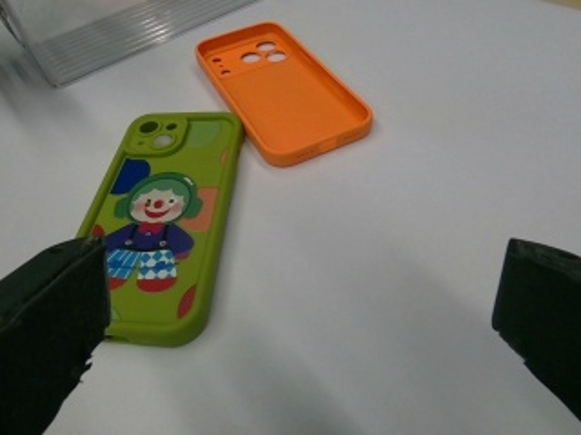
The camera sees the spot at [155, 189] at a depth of 22 cm.
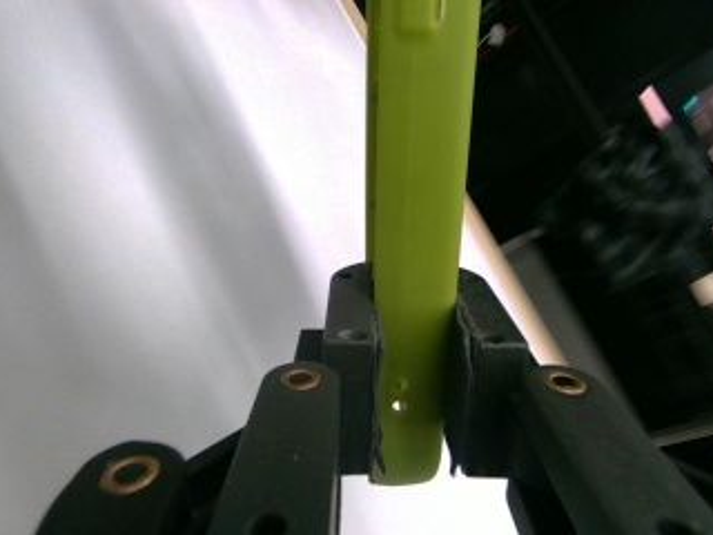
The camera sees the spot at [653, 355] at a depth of 148 cm.
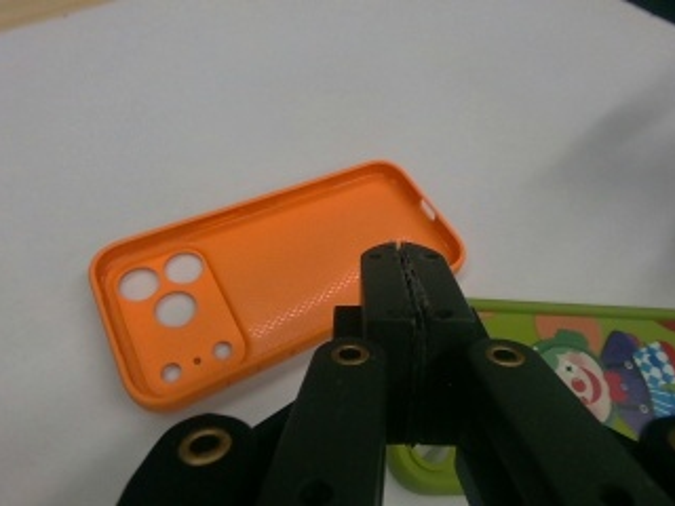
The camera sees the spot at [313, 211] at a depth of 23 cm.
